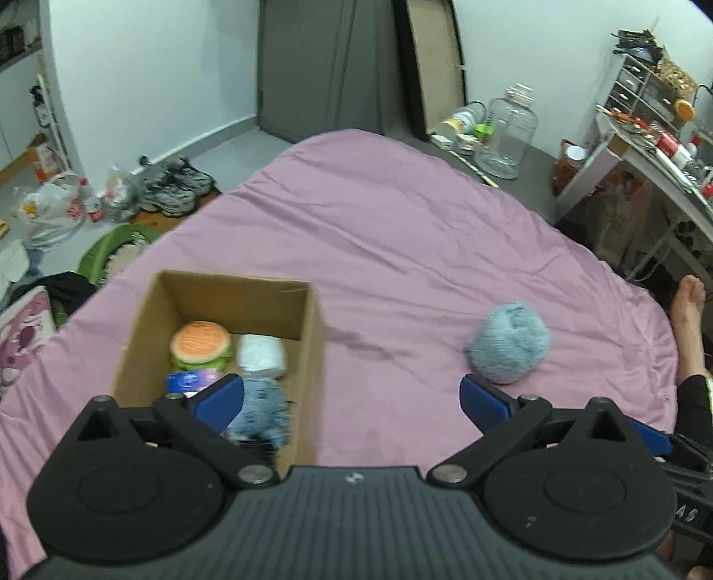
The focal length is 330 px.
Prompt: Depth reading at point (261, 433), in meters?
Response: 0.268 metres

Prompt: Which is closer: point (313, 435), point (464, 103)?
Response: point (313, 435)

Prompt: Work out how far point (263, 377) is from the camera's viewpoint. Use meters.
Response: 0.296 metres

Prompt: Figure out the depth difference between point (160, 139) and the closer point (196, 359)
Use meters.
Response: 0.826 metres

Prompt: How much is the distance from point (263, 377) to point (294, 399), in meters?
Response: 0.036 metres

Prompt: Find the real distance, not the image one, between point (196, 359) and point (261, 433). Use meters.
Response: 0.093 metres

Prompt: quick q: point (294, 399) under 0.2 metres from the cam? Return a boolean.
Response: false

